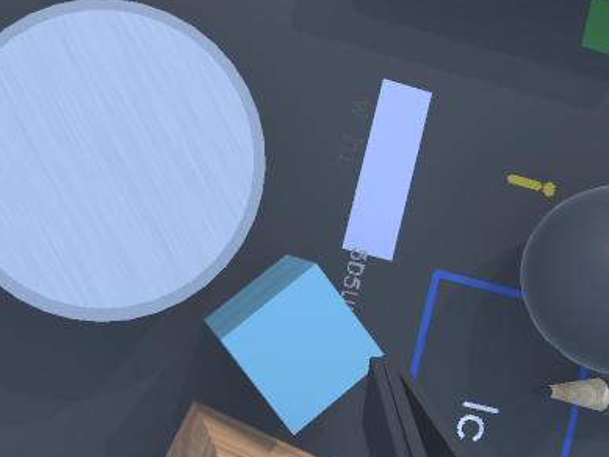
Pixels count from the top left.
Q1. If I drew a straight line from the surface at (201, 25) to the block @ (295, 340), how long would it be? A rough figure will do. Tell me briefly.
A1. The distance separating the surface at (201, 25) and the block @ (295, 340) is roughly 0.10 m.

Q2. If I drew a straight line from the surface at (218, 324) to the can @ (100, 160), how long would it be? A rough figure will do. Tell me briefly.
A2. The distance separating the surface at (218, 324) and the can @ (100, 160) is roughly 0.06 m.

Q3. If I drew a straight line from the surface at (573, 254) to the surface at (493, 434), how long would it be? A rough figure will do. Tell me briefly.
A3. The distance separating the surface at (573, 254) and the surface at (493, 434) is roughly 0.07 m.

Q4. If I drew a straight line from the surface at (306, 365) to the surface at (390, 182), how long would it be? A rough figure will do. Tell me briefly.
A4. The distance separating the surface at (306, 365) and the surface at (390, 182) is roughly 0.07 m.

